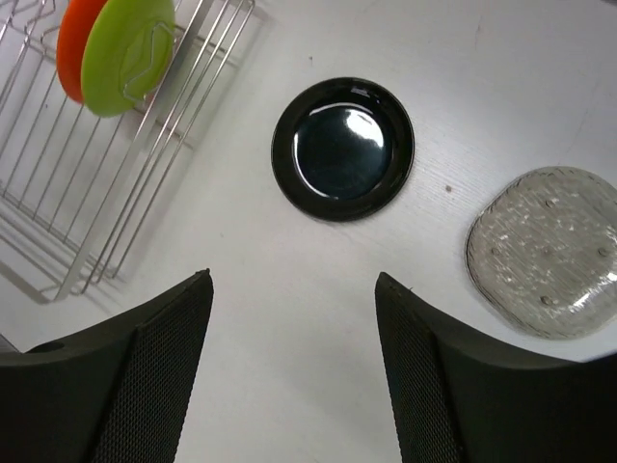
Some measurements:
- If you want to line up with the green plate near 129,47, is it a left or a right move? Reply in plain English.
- Measured against the claw, the green plate near 129,47 lies left.
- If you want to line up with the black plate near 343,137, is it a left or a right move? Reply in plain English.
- Measured against the claw, the black plate near 343,137 lies right.
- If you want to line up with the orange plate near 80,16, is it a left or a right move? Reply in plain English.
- Measured against the claw, the orange plate near 80,16 lies left.
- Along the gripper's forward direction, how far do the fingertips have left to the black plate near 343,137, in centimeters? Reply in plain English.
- The remaining forward travel before the fingers are even with the black plate near 343,137 is 25.6 cm.
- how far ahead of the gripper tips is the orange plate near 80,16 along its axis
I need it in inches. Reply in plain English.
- The orange plate near 80,16 lies ahead of the gripper tips, along the gripper axis, by 10.7 in.
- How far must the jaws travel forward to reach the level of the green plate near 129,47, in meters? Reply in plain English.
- Measured along the approach axis, the fingertips are short of the green plate near 129,47 by 0.283 m.
